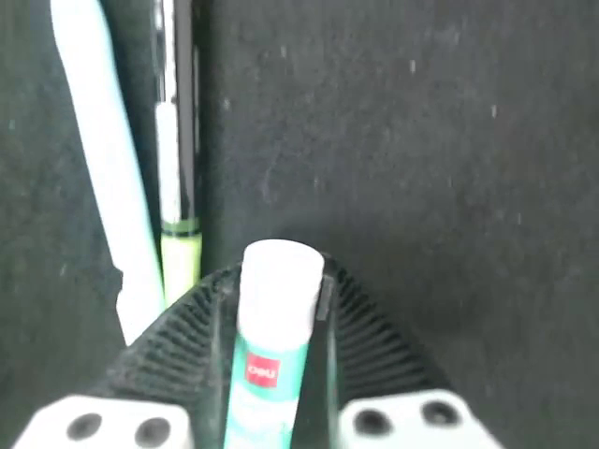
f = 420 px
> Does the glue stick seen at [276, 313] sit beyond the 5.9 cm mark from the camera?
yep
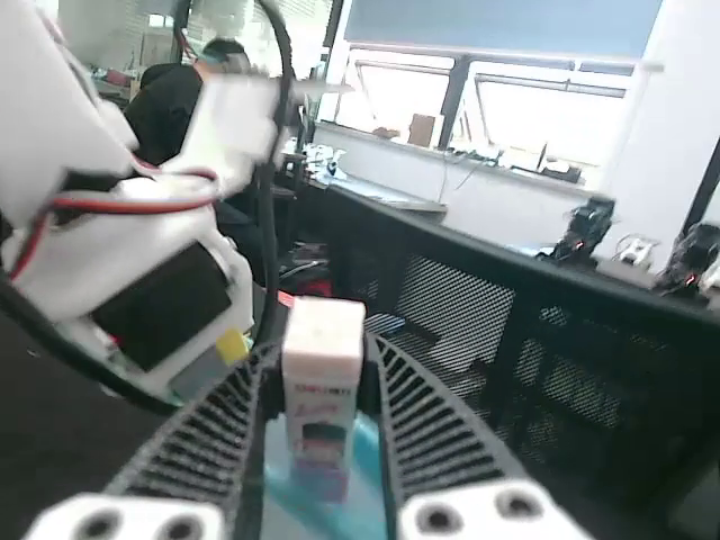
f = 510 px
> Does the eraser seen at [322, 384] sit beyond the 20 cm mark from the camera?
nope
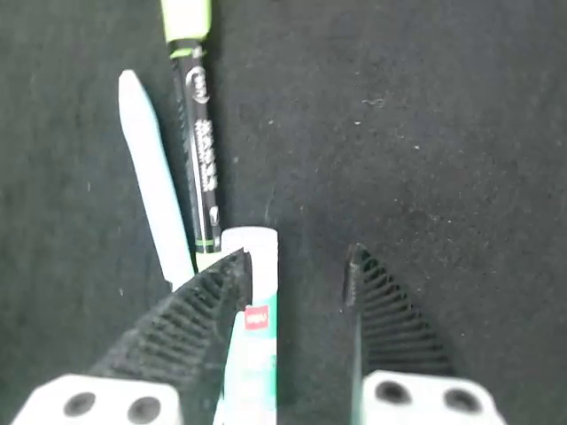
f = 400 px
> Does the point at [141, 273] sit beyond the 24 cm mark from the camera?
nope
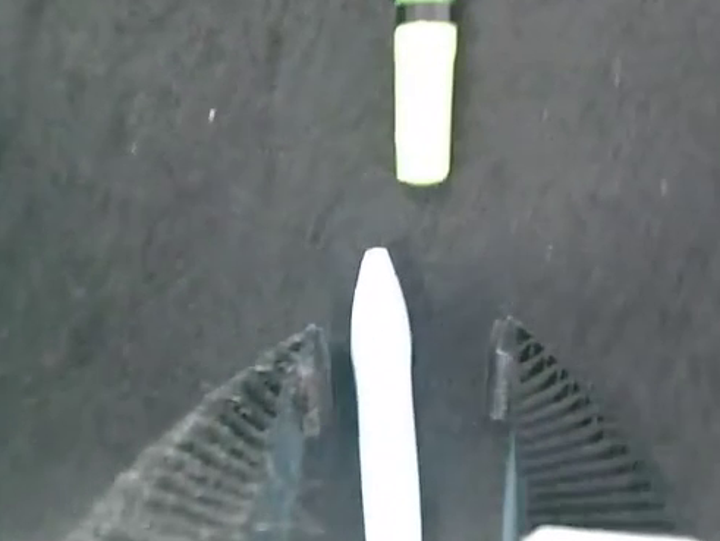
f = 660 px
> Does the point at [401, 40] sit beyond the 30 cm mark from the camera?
nope
